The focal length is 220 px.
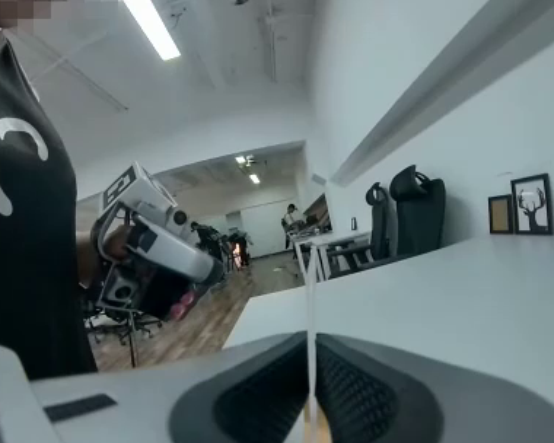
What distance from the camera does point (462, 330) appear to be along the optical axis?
0.230 meters

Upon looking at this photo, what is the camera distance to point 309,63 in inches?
93.82

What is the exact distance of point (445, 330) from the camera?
0.250 m

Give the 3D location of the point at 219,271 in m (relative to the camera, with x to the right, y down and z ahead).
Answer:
(-0.052, 0.044, 0.197)

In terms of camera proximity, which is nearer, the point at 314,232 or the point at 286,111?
the point at 286,111

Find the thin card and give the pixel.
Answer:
(311, 281)

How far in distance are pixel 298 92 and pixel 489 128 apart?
277.3 cm

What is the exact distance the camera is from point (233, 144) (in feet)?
9.359

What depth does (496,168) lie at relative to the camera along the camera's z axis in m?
0.563

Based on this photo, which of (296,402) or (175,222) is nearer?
(296,402)

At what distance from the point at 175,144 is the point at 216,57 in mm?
1228

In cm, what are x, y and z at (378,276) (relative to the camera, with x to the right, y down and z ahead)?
(29.5, 16.4, 59.3)

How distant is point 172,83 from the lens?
2.691 m

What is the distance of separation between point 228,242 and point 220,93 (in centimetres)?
262.9

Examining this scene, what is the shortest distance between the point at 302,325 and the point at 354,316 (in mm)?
109

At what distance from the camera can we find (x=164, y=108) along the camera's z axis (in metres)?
2.909

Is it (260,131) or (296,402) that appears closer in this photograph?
(296,402)

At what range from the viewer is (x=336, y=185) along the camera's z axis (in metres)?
2.745
